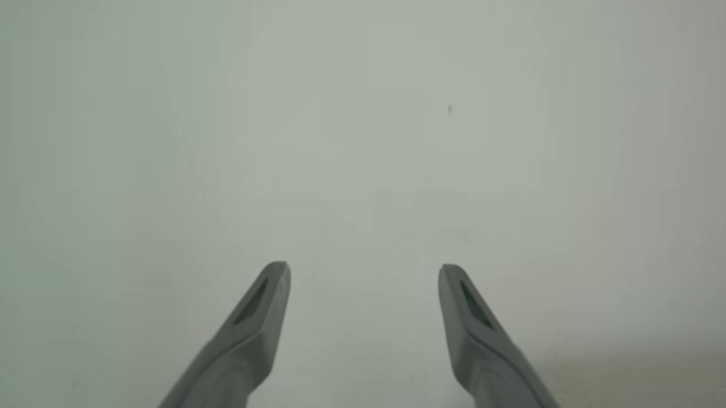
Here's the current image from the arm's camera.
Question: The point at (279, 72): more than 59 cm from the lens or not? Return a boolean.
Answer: false

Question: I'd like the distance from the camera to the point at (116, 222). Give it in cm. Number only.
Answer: 52.6

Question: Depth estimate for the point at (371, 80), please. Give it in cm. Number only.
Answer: 46.0

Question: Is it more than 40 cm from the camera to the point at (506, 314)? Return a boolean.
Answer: true

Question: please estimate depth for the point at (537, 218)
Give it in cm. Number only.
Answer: 47.3

